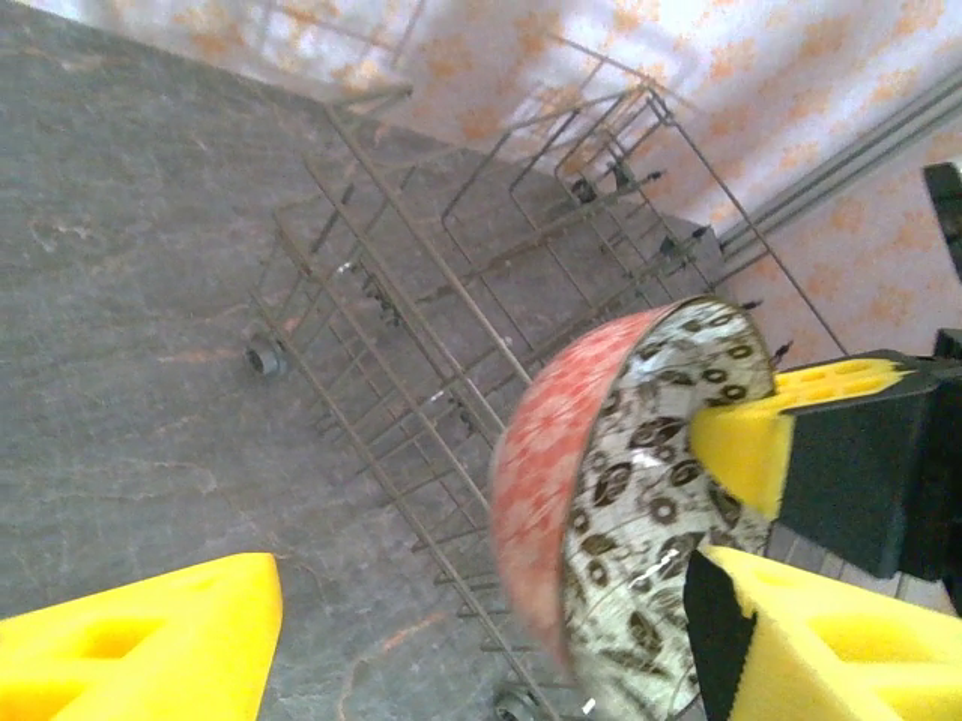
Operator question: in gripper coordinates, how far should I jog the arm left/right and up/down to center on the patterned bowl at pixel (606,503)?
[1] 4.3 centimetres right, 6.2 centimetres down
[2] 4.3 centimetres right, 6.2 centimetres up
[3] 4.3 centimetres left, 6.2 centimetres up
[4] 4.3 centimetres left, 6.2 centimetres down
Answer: 1
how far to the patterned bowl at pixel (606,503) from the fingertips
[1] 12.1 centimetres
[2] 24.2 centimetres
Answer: 1
